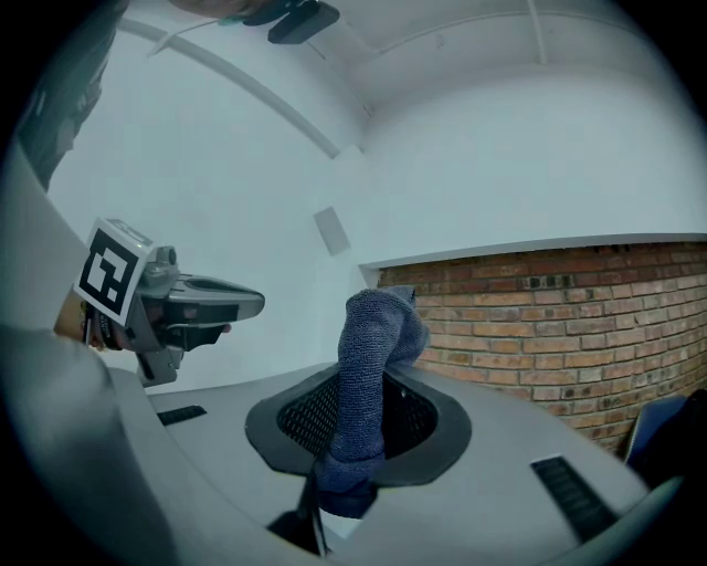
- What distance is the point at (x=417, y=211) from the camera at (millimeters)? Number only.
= 723
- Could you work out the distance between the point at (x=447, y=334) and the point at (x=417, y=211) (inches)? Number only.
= 22.3
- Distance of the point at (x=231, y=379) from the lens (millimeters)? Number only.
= 459
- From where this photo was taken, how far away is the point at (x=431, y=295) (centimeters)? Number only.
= 73.2
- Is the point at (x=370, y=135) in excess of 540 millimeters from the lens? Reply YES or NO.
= YES.
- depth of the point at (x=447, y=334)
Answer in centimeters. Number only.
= 63.4
